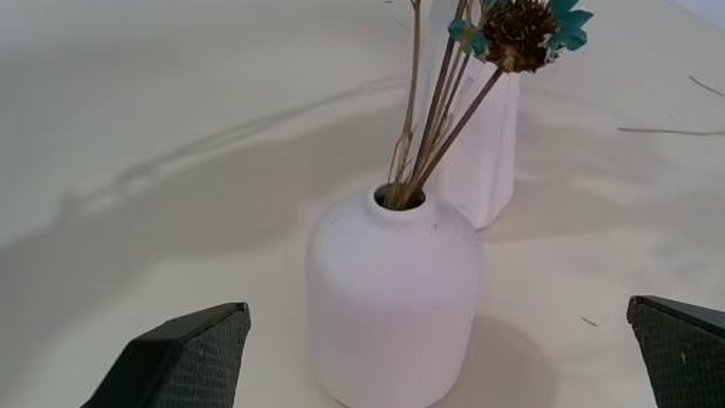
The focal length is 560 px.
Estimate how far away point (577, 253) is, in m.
0.34
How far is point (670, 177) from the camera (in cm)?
41.8
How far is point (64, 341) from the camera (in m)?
0.27
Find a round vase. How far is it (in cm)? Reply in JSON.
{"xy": [396, 276], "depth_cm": 19.9}
